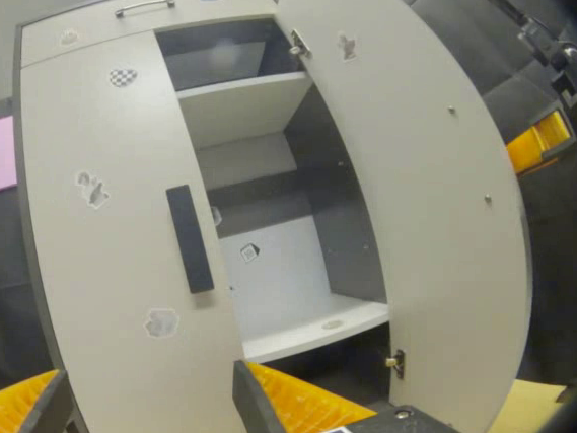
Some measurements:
the shoe cabinet at (70,41) depth estimate - 42 cm
the surface at (107,171) camera depth - 40 cm
the surface at (50,162)/the surface at (225,13) farther from lens - the surface at (225,13)
distance camera to the surface at (164,159) - 42 cm
the surface at (270,395) or the surface at (74,7) in front - the surface at (270,395)
the surface at (392,222) distance to camera - 45 cm
Euclidean distance the shoe cabinet at (70,41) to the surface at (107,171) - 34 cm
